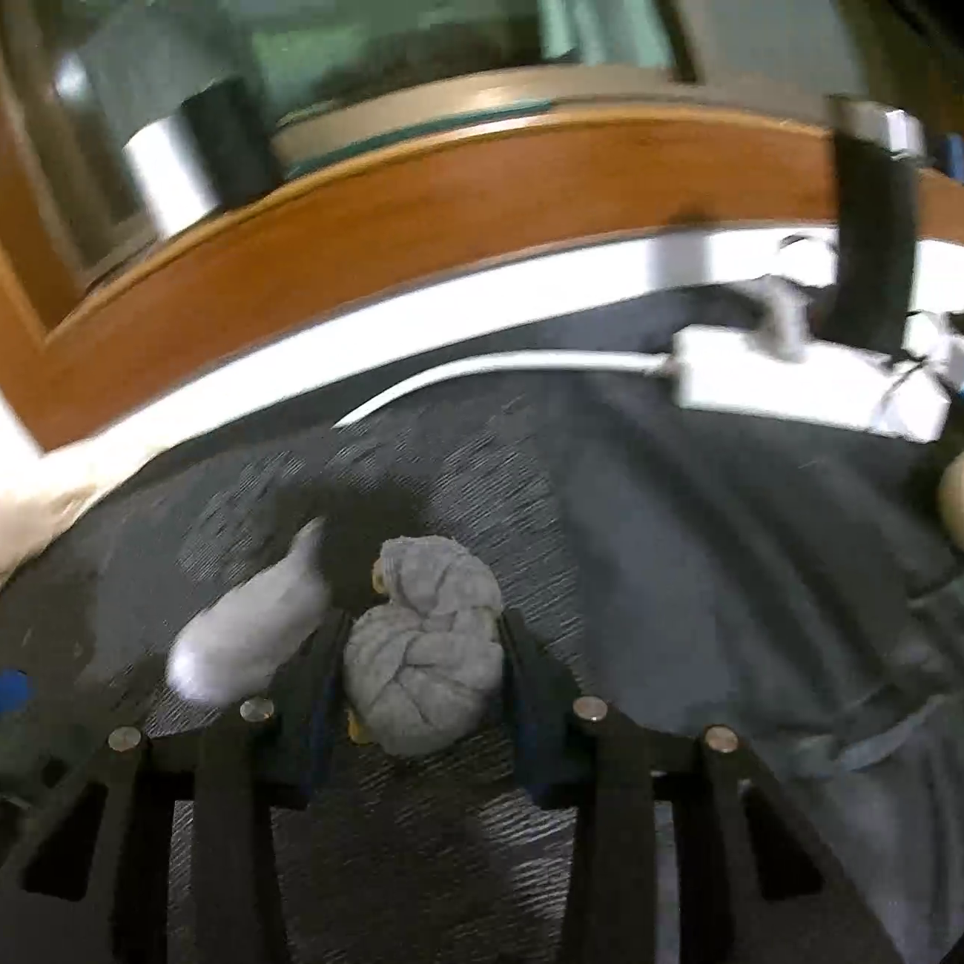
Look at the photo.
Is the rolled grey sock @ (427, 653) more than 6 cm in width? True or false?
false
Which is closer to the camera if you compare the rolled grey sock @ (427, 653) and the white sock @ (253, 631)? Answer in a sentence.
The rolled grey sock sits closer.
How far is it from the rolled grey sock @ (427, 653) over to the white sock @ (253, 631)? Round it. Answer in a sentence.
The distance is about 10 cm.
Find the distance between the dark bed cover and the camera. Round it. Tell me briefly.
Roughly 18 cm.
